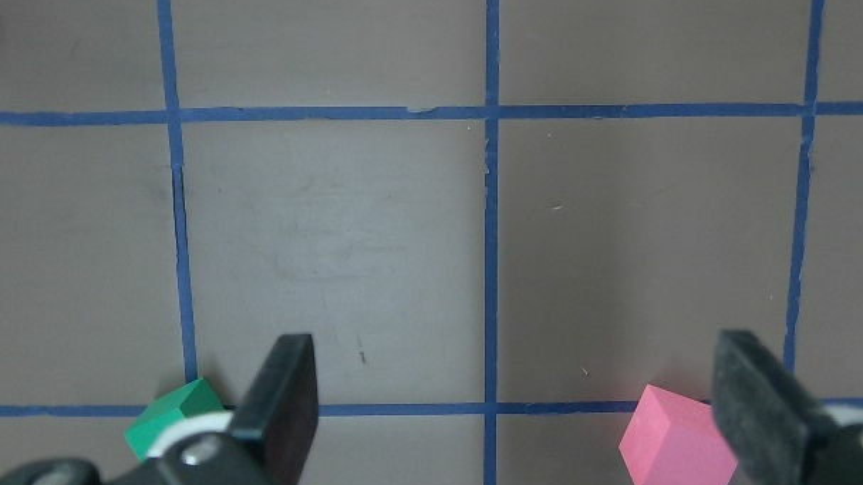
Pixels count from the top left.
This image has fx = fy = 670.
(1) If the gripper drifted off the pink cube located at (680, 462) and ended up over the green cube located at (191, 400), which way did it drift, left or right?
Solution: left
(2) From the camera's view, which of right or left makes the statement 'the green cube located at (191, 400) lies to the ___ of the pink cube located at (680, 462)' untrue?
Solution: right
